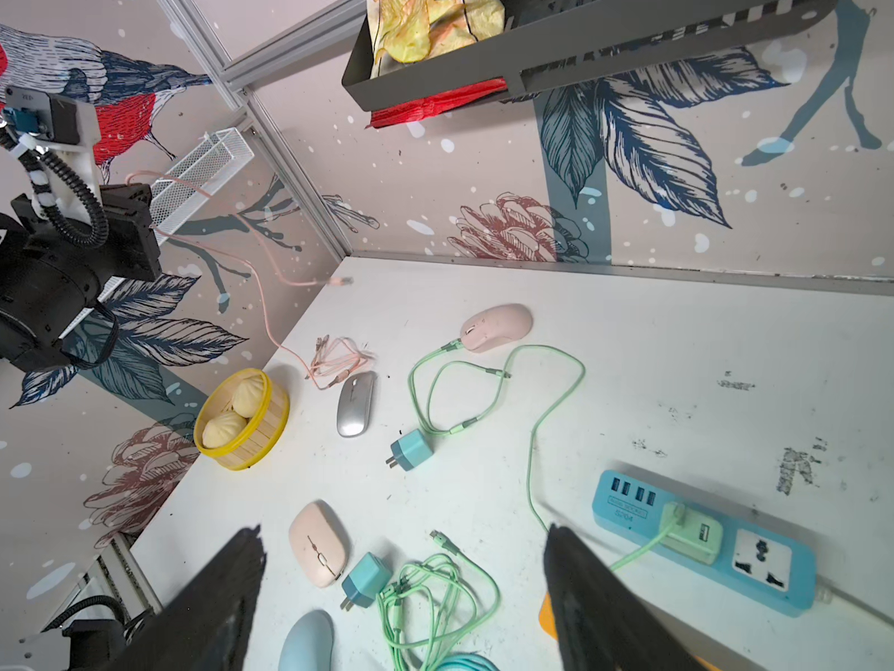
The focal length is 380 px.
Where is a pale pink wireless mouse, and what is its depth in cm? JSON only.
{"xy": [502, 325], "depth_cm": 57.2}
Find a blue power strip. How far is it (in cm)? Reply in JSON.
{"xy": [766, 565], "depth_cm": 30.9}
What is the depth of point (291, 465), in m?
0.63
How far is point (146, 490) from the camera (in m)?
0.74
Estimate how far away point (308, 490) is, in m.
0.58
